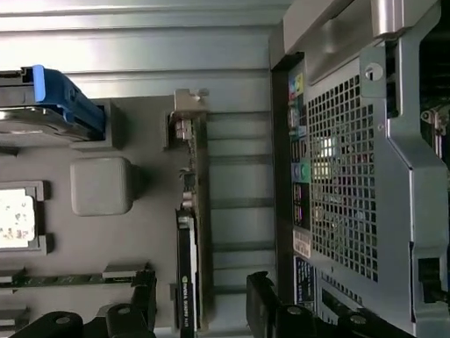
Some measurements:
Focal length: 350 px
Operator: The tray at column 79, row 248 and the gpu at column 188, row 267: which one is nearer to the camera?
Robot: gpu
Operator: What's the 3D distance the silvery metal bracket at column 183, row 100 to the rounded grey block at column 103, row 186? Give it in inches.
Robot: 2.5
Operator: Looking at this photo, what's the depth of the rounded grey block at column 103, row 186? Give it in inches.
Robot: 6.6
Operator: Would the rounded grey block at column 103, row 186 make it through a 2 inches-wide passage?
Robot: Yes
